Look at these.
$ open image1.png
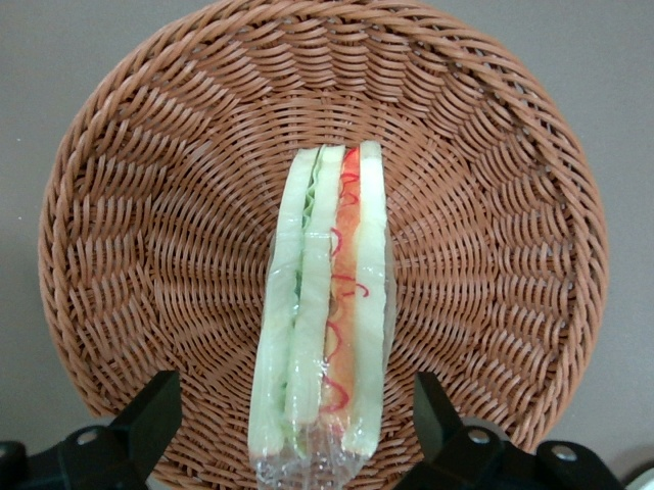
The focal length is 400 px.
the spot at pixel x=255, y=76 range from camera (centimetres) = 21
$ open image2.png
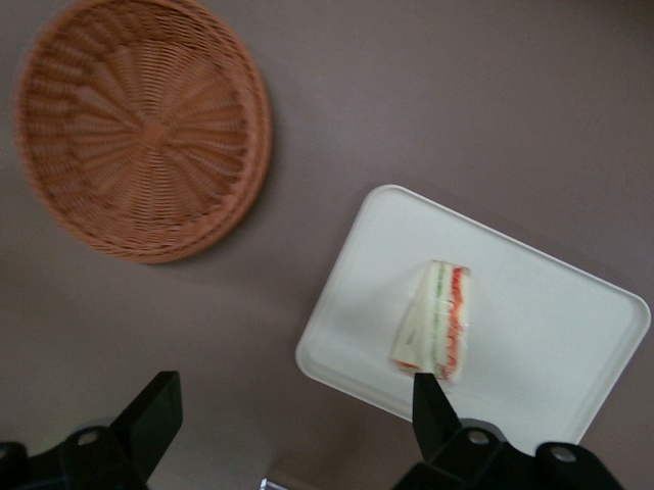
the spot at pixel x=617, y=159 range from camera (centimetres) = 46
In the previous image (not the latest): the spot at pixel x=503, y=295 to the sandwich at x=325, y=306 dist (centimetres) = 13
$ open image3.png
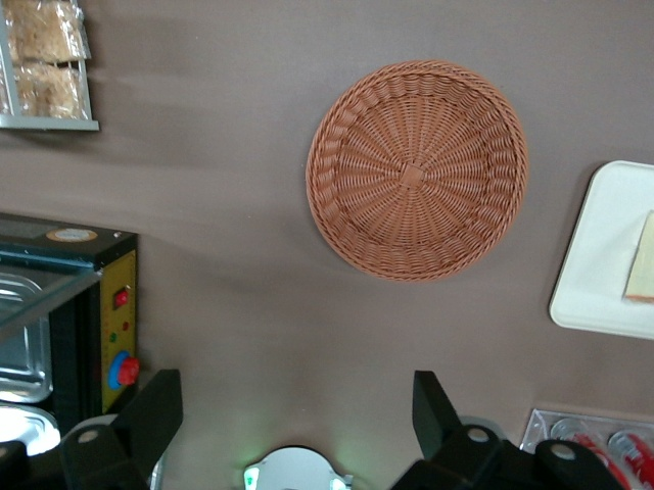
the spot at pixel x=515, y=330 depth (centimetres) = 65
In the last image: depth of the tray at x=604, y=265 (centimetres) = 61
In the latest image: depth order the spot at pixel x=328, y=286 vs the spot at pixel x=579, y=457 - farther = spot at pixel x=328, y=286
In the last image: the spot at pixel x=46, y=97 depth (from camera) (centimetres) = 52
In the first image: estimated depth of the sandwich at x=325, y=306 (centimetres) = 16
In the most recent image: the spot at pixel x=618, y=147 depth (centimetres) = 57
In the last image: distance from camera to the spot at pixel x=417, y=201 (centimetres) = 58
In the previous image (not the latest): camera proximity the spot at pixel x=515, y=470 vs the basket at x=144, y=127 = spot at pixel x=515, y=470
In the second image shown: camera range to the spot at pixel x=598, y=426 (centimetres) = 51
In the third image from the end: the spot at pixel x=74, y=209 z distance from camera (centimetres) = 21
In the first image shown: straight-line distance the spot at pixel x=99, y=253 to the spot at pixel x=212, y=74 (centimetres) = 12
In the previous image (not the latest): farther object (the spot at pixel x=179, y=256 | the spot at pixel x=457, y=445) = spot at pixel x=179, y=256
